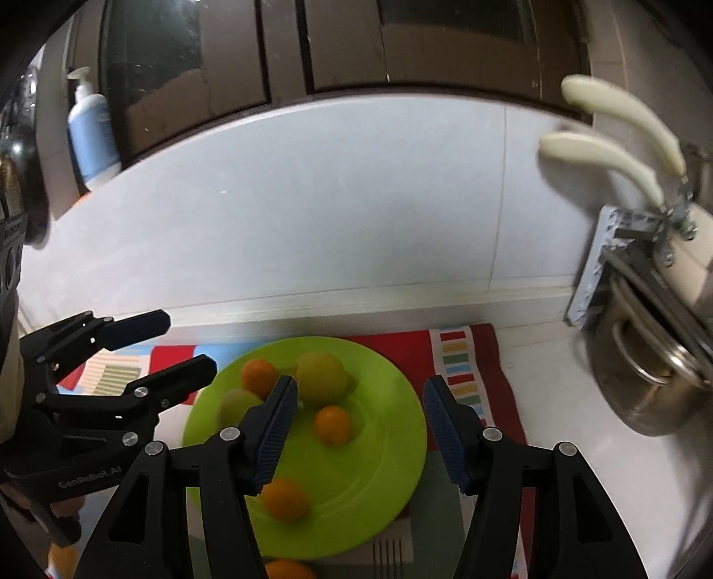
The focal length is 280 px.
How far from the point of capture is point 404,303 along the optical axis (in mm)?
286

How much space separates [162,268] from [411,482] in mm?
336

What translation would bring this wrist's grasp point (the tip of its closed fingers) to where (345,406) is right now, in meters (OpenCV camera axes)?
(-0.015, 0.055, 0.109)

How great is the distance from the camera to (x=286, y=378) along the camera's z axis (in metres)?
0.111

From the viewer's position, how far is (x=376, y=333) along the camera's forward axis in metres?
0.299

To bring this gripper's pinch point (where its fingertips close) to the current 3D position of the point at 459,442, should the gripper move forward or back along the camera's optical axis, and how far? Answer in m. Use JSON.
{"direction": "back", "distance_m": 0.056}

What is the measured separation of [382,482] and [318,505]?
0.052 meters

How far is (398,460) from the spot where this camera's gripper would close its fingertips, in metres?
0.101

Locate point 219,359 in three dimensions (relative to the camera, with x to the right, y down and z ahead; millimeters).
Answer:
(-170, 64, 295)

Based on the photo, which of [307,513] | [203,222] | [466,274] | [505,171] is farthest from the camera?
[466,274]

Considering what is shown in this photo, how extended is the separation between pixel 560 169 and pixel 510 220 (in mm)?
84

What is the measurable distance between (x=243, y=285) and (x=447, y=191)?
0.228 m

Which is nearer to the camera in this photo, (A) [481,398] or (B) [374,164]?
(B) [374,164]

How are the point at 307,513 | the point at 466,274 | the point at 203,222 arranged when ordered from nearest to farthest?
the point at 307,513, the point at 203,222, the point at 466,274

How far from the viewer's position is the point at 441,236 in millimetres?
251

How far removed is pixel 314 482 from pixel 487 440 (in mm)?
168

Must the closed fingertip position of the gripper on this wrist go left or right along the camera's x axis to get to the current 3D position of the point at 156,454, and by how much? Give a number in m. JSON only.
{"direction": "left", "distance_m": 0.062}

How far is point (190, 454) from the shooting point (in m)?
0.065

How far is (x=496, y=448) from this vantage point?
0.066m

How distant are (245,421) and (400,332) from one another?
0.223 metres

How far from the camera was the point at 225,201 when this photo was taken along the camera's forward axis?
222 millimetres

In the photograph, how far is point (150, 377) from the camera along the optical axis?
0.319ft

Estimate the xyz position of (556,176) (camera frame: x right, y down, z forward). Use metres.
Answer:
(0.198, -0.131, 0.201)

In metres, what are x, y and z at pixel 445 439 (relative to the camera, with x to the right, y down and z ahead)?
(0.030, 0.047, 0.084)

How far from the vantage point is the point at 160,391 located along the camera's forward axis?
0.097 m

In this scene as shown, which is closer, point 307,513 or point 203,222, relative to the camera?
point 307,513

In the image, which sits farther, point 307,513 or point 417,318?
point 417,318
